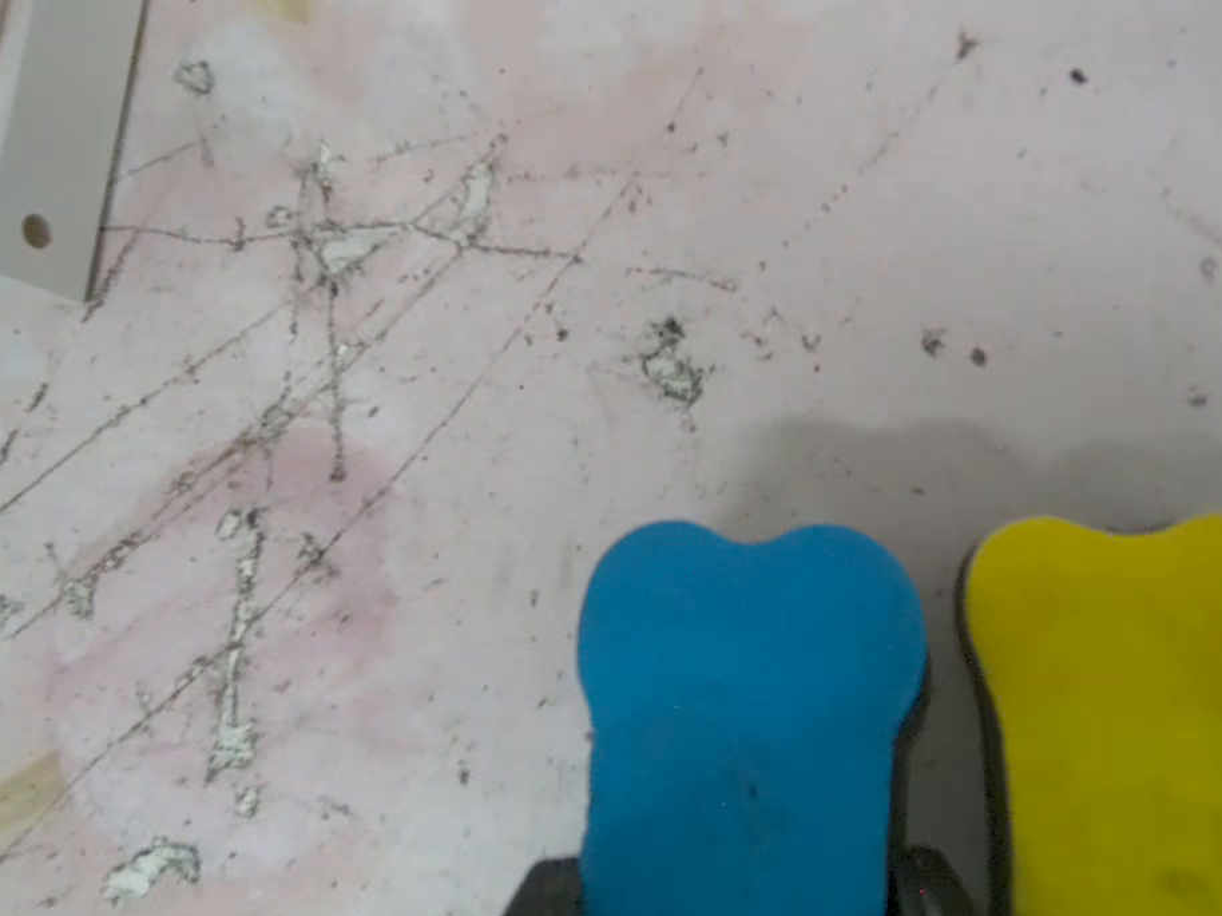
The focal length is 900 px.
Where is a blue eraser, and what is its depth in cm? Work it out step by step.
Location: (740, 717)
Edge pixels: (579, 864), (887, 873)
Size in pixels = sqrt((887 - 579)**2 + (873 - 864)**2) = 308 px
Physical size ~ 3.0 cm
Depth = focal length * physical size / size in pixels = 900 * 3.0 / 308 = 8.8 cm
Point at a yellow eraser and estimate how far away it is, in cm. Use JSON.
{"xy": [1155, 785], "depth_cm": 9.2}
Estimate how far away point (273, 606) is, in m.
0.145
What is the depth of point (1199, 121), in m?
0.125
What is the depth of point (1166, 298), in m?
0.121
